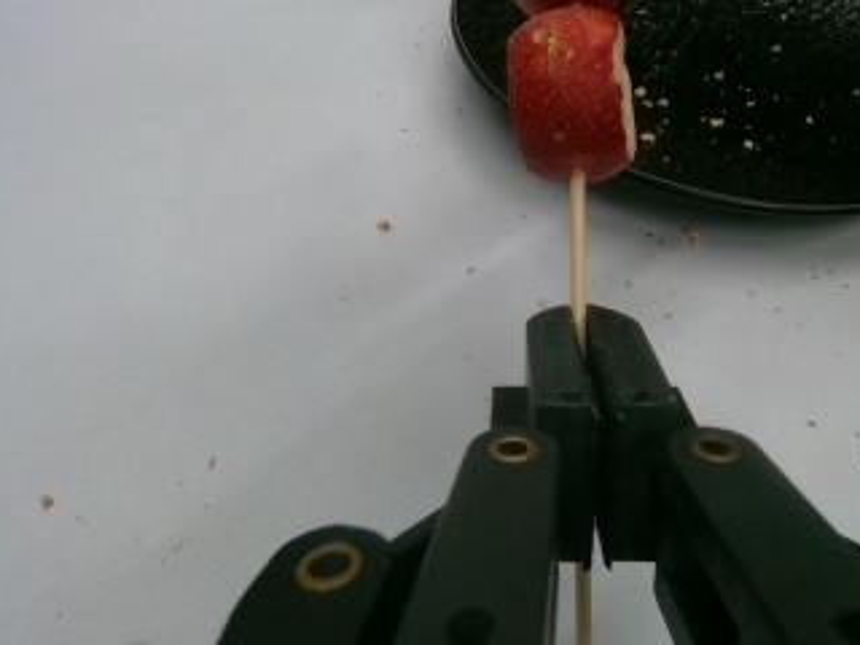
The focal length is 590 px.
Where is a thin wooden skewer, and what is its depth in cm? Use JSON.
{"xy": [576, 186], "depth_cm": 10.5}
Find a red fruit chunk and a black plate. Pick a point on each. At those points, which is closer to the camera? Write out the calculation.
Red fruit chunk: at (568, 81), depth ≈ 9.4 cm
Black plate: at (853, 87), depth ≈ 22.3 cm
Depths: 9.4 < 22.3
Closer: red fruit chunk
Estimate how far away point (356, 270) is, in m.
0.171
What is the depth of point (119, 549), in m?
0.125
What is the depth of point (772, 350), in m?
0.163
